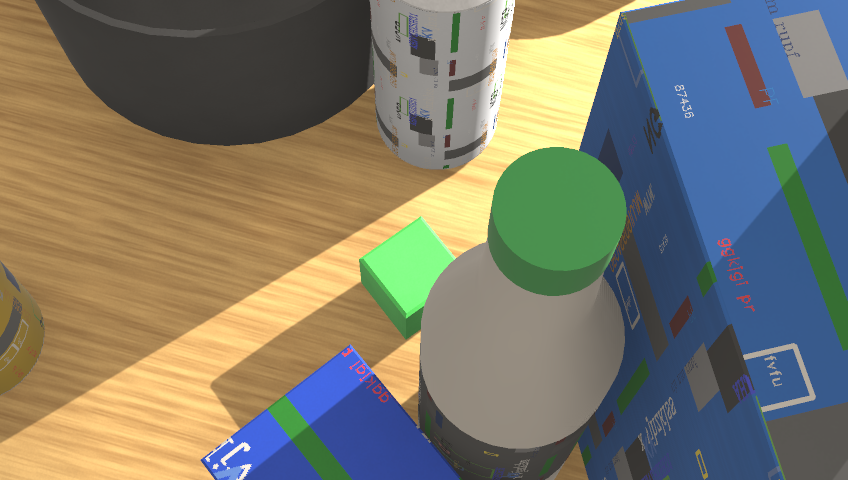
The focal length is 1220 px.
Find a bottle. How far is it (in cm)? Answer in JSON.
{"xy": [526, 323], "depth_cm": 30.3}
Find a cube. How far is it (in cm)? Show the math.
Pixel: (405, 273)
Opposite edges: (377, 303), (447, 249)
Size in the image = sqrt((447 - 377)^2 + (303 - 249)^2) = 88 px
Real size ≈ 3.7 cm
Distance from the camera = focal length * real size / size in the image = 1220 * 3.7 / 88 = 51.3 cm
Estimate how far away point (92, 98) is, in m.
0.540
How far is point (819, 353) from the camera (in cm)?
27.2
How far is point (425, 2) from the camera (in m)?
0.407
